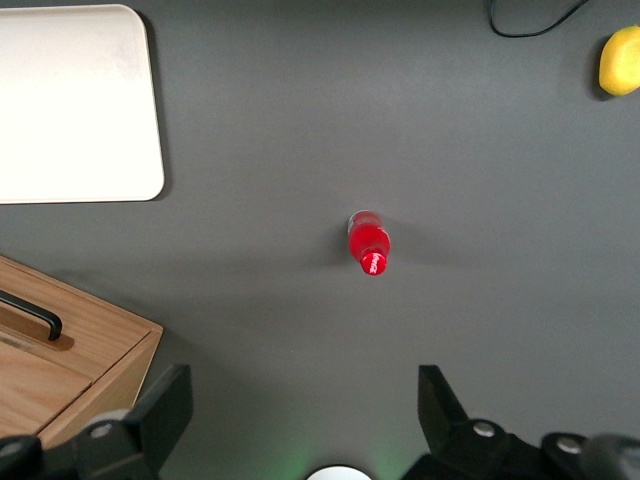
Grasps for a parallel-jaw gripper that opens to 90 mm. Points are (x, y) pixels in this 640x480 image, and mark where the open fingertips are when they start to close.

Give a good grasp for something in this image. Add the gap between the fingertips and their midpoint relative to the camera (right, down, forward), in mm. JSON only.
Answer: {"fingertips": [[347, 273], [393, 233]], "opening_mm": 70, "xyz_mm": [52, 15, 439]}

